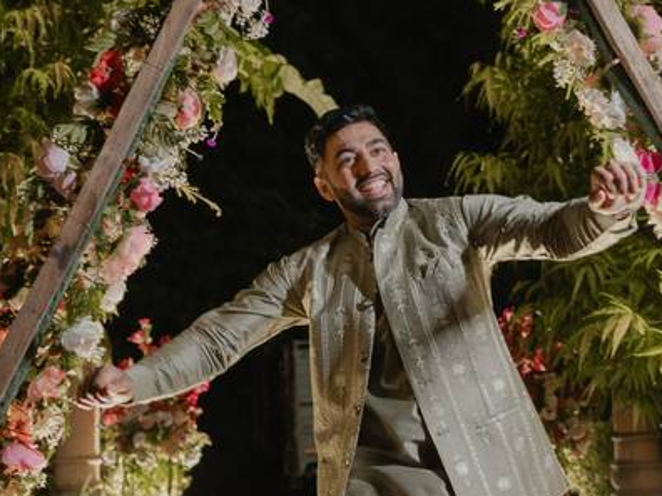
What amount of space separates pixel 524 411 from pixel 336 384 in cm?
59

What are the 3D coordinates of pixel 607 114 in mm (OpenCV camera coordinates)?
(877, -423, 3516)

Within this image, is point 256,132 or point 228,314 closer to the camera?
point 228,314

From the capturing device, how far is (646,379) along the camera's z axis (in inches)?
243

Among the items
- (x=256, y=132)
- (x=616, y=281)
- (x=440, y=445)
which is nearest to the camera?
(x=440, y=445)

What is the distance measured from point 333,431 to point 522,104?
3.26 metres

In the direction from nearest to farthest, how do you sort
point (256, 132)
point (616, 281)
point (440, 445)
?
point (440, 445) < point (616, 281) < point (256, 132)

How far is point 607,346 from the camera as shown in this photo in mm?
6276

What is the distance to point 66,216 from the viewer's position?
325cm

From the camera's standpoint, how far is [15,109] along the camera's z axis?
5.83m

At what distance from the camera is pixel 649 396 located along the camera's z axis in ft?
21.0

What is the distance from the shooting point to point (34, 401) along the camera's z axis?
3.31 m

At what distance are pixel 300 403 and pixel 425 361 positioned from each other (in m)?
6.84

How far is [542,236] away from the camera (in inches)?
136

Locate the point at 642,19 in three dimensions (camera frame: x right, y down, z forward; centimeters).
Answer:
(97, -71, 344)

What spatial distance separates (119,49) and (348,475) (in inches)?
57.3

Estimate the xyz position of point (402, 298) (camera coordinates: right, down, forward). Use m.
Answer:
(0.22, 0.15, 3.53)

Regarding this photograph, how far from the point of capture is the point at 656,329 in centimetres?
544

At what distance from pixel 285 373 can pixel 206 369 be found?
24.8 ft

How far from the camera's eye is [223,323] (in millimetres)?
3705

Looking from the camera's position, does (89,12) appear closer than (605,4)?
No

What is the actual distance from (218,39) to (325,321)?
0.97 metres
